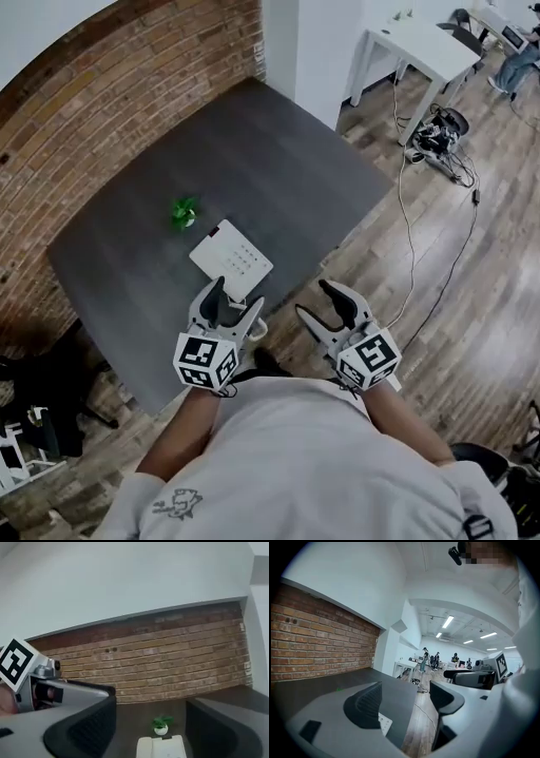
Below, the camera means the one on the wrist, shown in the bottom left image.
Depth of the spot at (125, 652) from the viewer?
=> About 102.0 cm.
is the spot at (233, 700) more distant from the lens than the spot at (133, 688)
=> No.
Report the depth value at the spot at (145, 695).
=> About 98.4 cm.
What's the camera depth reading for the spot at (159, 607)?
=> About 80.7 cm.
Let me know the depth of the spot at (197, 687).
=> About 88.5 cm.
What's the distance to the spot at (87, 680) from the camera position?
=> About 111.1 cm.
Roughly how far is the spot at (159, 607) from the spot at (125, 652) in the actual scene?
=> About 43.8 cm.
